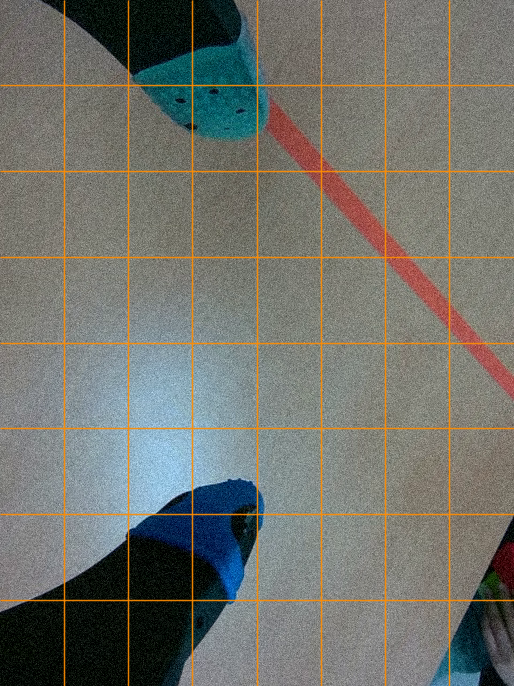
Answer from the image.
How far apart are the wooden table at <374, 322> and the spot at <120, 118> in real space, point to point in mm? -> 257 mm
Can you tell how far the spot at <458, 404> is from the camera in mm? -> 450 mm
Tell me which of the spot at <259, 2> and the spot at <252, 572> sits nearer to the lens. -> the spot at <259, 2>
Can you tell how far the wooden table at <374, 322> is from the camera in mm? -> 382 mm
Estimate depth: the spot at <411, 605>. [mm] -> 464 mm
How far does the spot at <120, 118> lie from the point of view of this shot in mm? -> 265 mm
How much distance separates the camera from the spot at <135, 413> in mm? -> 299 mm
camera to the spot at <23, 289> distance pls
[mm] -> 256 mm
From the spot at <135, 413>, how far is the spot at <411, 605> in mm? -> 391 mm
